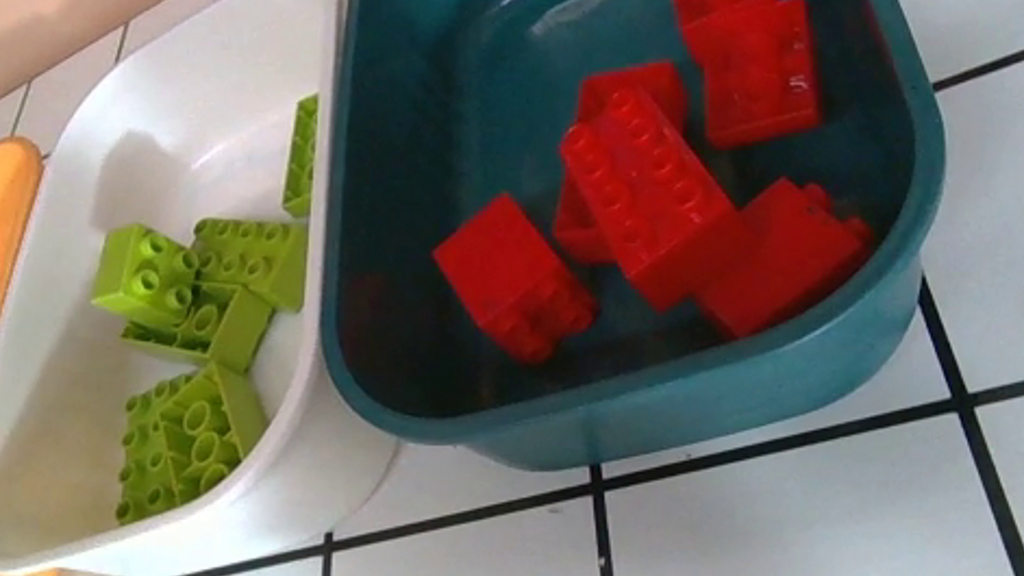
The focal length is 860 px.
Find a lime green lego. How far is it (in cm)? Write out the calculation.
Position in the image: (146, 274)
Endpoints: (101, 259), (192, 293)
Apparent size = sqrt((192 - 101)^2 + (293 - 259)^2) = 97 px
True size: about 3.7 cm
Distance from the camera = focal length * true size / apparent size = 860 * 3.7 / 97 = 32.8 cm
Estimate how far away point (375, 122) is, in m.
0.297
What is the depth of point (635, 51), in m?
0.321
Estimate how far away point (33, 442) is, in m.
0.329
